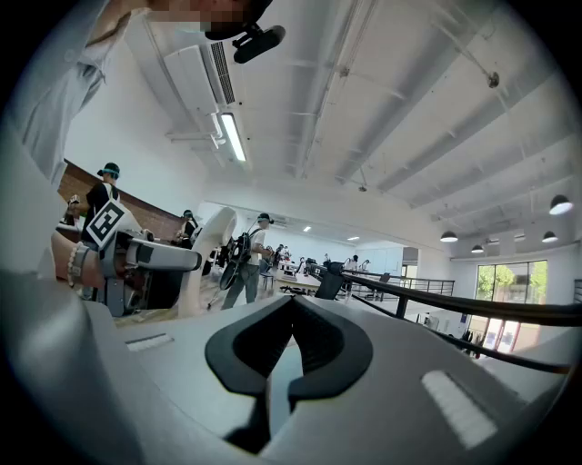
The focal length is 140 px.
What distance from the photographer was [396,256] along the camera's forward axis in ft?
16.53

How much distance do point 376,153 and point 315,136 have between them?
145.8 cm

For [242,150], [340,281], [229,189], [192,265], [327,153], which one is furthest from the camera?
[229,189]

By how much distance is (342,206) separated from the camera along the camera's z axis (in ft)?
13.28

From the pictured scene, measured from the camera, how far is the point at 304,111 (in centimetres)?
195.1

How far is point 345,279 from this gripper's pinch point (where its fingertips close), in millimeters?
1691

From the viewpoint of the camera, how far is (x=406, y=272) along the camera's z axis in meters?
4.73

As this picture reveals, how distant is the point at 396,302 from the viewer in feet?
12.55

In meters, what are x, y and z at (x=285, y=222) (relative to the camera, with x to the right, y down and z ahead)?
(-0.293, -0.315, 5.657)

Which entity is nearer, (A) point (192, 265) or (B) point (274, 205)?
(A) point (192, 265)

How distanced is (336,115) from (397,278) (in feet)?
18.34

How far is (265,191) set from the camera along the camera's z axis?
12.920 ft

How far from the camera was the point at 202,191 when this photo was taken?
12.005 ft

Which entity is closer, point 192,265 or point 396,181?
point 192,265

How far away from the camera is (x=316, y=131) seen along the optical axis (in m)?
2.19

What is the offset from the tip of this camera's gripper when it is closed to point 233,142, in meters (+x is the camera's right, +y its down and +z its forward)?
(-1.061, -1.643, 2.010)

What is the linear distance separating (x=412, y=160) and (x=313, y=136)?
2543 mm

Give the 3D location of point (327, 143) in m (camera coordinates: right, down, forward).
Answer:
(0.804, -1.933, 2.728)

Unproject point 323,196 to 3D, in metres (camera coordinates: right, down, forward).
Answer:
(0.953, -1.010, 4.051)

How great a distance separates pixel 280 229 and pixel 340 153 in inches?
145.26

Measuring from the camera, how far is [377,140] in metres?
2.20

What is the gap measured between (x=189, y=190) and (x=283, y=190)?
2.66 metres

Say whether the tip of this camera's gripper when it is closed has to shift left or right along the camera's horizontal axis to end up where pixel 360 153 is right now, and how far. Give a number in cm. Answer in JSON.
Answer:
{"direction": "right", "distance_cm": 162.2}

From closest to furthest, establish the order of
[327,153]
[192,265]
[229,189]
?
[192,265] < [327,153] < [229,189]

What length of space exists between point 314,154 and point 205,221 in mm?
3820

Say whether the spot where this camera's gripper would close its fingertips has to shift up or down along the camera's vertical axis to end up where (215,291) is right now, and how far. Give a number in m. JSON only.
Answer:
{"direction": "down", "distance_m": 1.396}
